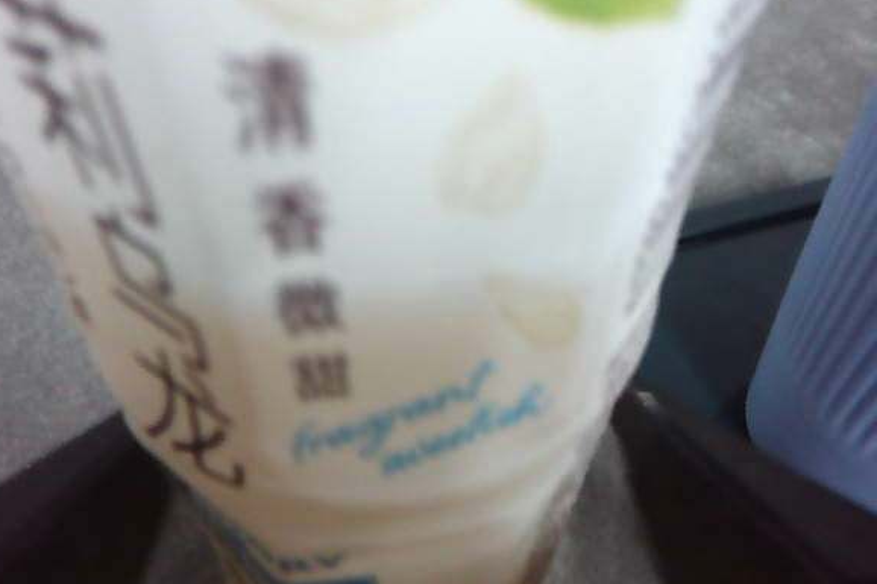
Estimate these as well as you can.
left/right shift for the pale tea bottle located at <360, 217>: left by 0.4 cm
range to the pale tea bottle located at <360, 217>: 4.4 cm
